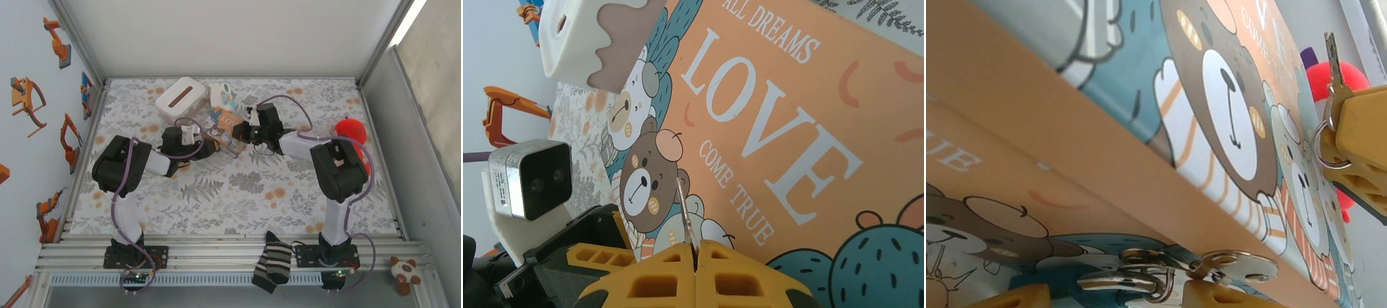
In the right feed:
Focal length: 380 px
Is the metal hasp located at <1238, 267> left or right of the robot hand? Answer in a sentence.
The lateral correction needed for the metal hasp located at <1238, 267> is to the right.
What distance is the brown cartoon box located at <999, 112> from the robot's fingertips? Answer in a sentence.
Distance from the claw tips to the brown cartoon box located at <999, 112> is estimated at 7 centimetres.
